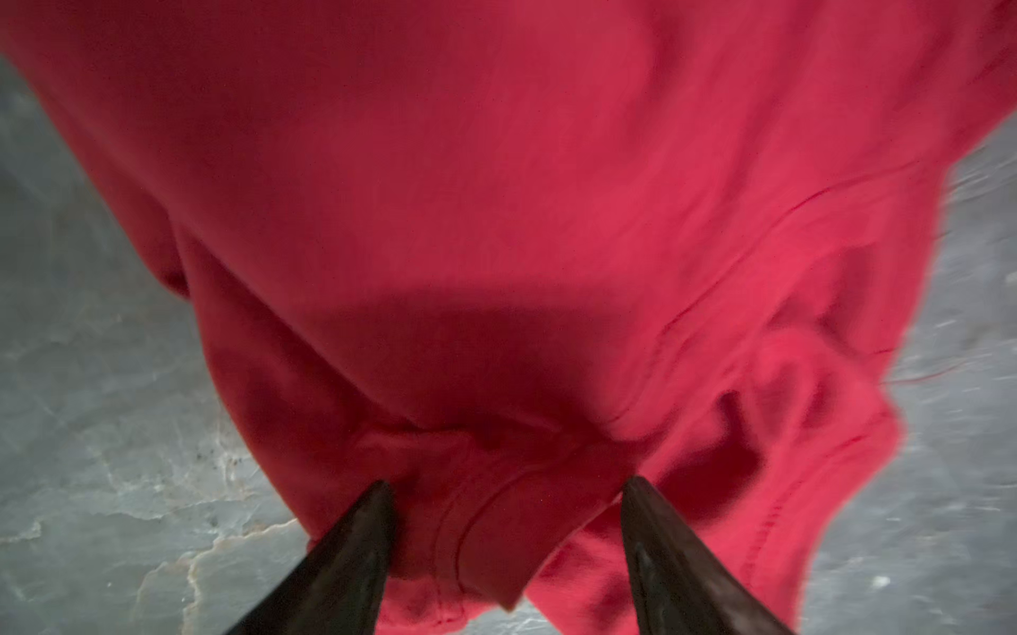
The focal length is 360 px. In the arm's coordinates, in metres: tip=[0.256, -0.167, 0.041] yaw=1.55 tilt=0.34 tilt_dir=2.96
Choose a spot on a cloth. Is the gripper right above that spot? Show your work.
Cloth: at (542, 243)
Going straight down, the gripper lands at: (505, 508)
Offset right in the image ~ 0.009 m
Offset up in the image ~ 0.065 m
Image right, in the arm's axes = (cos(yaw), sin(yaw)) = (cos(1.55), sin(1.55)) = (0.021, 1.000)
Image up, in the arm's axes = (-sin(yaw), cos(yaw)) = (-1.000, 0.021)
Move = offset right * image right + offset up * image up = 0.009 * (0.021, 1.000) + 0.065 * (-1.000, 0.021) = (-0.065, 0.010) m
Target = tip + move = (0.256, -0.167) + (-0.065, 0.010) = (0.191, -0.157) m
Distance to move = sqrt((-0.065)**2 + 0.010**2) = 0.066 m
Lined up (within 0.02 m)? 0.066 >= 0.02, so no
